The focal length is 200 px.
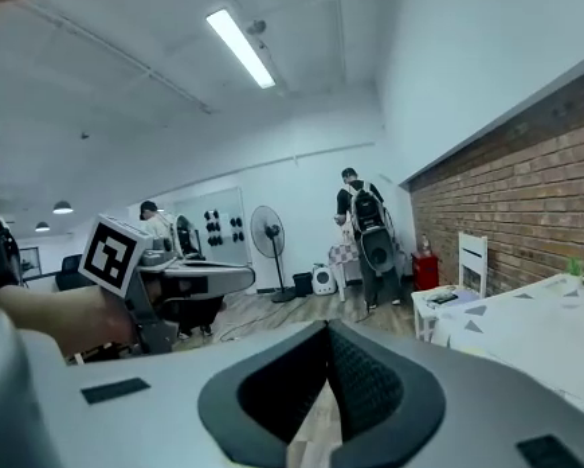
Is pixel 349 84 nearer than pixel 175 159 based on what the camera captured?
Yes

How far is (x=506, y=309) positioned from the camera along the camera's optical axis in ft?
1.256

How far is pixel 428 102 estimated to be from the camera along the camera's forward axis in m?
1.096

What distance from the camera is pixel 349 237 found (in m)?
2.594

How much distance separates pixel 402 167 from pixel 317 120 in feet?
4.960

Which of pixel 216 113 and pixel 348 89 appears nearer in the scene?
pixel 348 89

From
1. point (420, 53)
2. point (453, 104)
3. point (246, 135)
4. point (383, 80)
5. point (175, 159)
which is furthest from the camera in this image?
point (175, 159)

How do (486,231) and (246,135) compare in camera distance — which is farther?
(246,135)

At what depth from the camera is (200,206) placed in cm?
370.0

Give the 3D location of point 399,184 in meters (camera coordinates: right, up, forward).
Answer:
(1.483, 0.688, 2.531)

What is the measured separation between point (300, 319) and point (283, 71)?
3.257m

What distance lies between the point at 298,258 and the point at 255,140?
6.671 ft

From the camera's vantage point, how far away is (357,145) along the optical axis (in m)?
2.735

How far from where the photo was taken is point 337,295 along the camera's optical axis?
280.3 cm

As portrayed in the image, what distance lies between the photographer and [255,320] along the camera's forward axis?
253.0cm

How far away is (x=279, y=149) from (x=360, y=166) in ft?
4.193

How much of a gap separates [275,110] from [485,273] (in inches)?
134.58

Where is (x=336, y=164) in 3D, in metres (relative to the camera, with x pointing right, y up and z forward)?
(0.637, 1.030, 2.864)

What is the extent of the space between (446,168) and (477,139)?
1.725ft

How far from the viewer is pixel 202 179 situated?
3.572 meters

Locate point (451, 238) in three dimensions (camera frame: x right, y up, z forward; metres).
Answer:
(1.354, -0.055, 1.414)

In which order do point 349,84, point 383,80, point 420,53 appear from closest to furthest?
point 420,53 < point 383,80 < point 349,84

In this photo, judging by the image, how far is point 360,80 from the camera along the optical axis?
2520 millimetres
